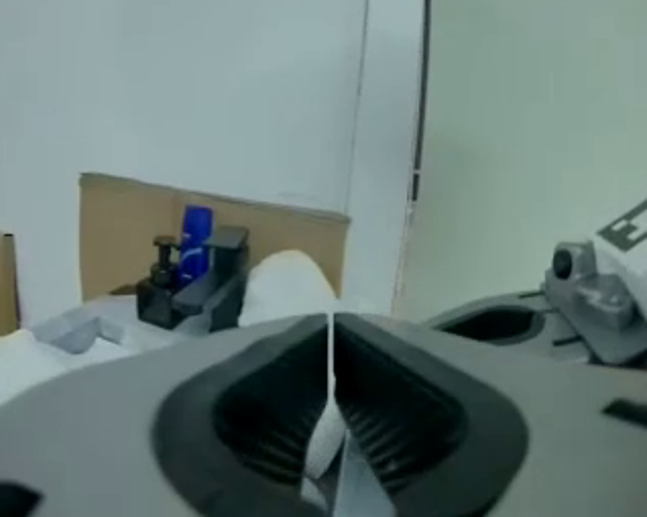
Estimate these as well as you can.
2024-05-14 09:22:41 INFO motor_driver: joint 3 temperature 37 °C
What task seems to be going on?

Possibly handling a white object with grippers; the exact task is unclear.

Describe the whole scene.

A grey and black gripper fills the lower part of the view, with a white object visible in the gap between its jaws. Behind it on the left are a black pump bottle and a blue bottle in front of a piece of brown cardboard, with pale walls beyond. On the right is another grey device with a black-and-white marker partly in view.

Can you measure the point at [346, 53] to the point at [285, 285]? Roughly is fine. Answer in a sentence.

The 3D distance between the point at [346, 53] and the point at [285, 285] comes to 377 mm.

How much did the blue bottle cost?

Can't tell from the photo.

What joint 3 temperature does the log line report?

The log line reports a joint 3 temperature of 37 °C.

